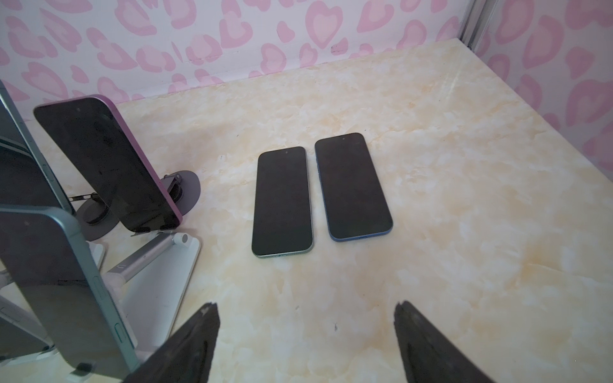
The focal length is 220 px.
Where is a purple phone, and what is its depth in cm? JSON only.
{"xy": [84, 123], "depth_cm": 19.3}
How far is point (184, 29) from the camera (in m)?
0.418
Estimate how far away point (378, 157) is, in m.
0.296
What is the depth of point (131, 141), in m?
0.206
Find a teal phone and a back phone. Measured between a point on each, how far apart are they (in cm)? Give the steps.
Teal phone: at (79, 311), depth: about 15.3 cm
Back phone: at (282, 214), depth: about 25.9 cm
Offset in the image plane: about 14.5 cm
Depth offset = 25.9 - 15.3 = 10.6 cm
Straight-line distance = sqrt(offset in the image plane^2 + depth offset^2) = sqrt(14.5^2 + 10.6^2) = 18.0 cm
